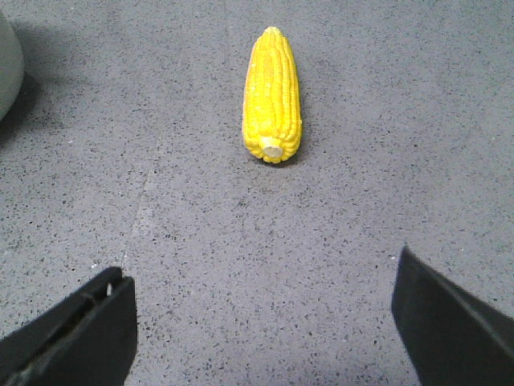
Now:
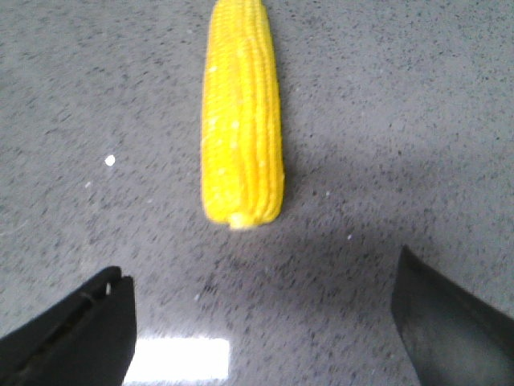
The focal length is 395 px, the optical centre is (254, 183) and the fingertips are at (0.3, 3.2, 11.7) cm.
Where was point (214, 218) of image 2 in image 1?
[251, 139]
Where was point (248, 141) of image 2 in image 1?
[276, 93]
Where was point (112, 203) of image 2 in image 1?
[173, 150]
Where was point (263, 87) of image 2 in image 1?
[288, 71]
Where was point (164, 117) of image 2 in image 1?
[215, 106]
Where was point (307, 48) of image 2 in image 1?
[318, 75]
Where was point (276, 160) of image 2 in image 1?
[296, 109]
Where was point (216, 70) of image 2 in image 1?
[255, 65]
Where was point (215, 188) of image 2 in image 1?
[252, 118]
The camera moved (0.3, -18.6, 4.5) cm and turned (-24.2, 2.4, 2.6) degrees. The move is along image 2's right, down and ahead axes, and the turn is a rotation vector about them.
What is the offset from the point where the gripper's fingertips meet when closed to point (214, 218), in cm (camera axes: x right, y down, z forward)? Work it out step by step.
In image 1: (251, 139)
Lens distortion: small
Without the rotation = (251, 139) rotated by (24.2, -2.4, -2.6) degrees = (226, -50)
Shift in y = -50 - 218 = -268 px
Pixels from centre = -50 - 183 = -233 px
Depth = (focal length * move down - pixels from centre * move ahead) / shift = (395 * (-18.6) - (-233) * 4.5) / (-268) = (-7347 - (-1048.5)) / (-268) = -6298.5 / (-268) = 23.5 cm
Right of the camera = (x - centre x) * depth / focal length = (214 - 254) * 23.5 / 395 = -2.4 cm
Down from the camera = (y - centre y) * depth / focal length = (218 - 183) * 23.5 / 395 = 2.1 cm
From the fingertips = (right, down, depth) - fingertips = (-2.4, 2.1, 23.5) - (0.3, 3.2, 11.7) = (-2.7, -1.1, 11.8) cm
Is that point where the fingertips would close? no
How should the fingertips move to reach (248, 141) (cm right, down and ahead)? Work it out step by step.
In image 1: (276, 93)
Lens distortion: small
Without the rotation = (276, 93) rotated by (24.2, -2.4, -2.6) degrees = (253, -115)
Shift in y = -115 - 141 = -256 px
Pixels from centre = -115 - 183 = -298 px
Depth = (focal length * move down - pixels from centre * move ahead) / shift = (395 * (-18.6) - (-298) * 4.5) / (-256) = (-7347 - (-1341)) / (-256) = -6006 / (-256) = 23.5 cm
Right of the camera = (x - centre x) * depth / focal length = (248 - 254) * 23.5 / 395 = -0.4 cm
Down from the camera = (y - centre y) * depth / focal length = (141 - 183) * 23.5 / 395 = -2.5 cm
From the fingertips = (right, down, depth) - fingertips = (-0.4, -2.5, 23.5) - (0.3, 3.2, 11.7) = (-0.7, -5.7, 11.8) cm
Is that point where the fingertips would close? no
